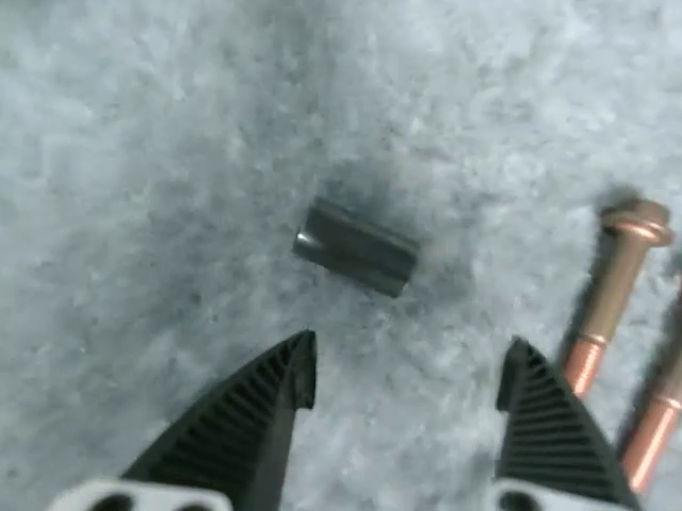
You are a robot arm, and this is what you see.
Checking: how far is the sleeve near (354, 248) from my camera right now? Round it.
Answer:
From where the picture was taken, the sleeve near (354, 248) is about 0.14 meters away.
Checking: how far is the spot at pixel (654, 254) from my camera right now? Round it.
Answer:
From where the picture was taken, the spot at pixel (654, 254) is about 0.17 meters away.
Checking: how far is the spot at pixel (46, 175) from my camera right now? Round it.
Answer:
From where the picture was taken, the spot at pixel (46, 175) is about 0.14 meters away.
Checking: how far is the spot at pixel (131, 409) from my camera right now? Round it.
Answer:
From where the picture was taken, the spot at pixel (131, 409) is about 0.14 meters away.
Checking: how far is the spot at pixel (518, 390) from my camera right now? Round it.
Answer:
From where the picture was taken, the spot at pixel (518, 390) is about 0.10 meters away.
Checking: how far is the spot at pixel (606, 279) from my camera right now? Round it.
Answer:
From where the picture was taken, the spot at pixel (606, 279) is about 0.15 meters away.
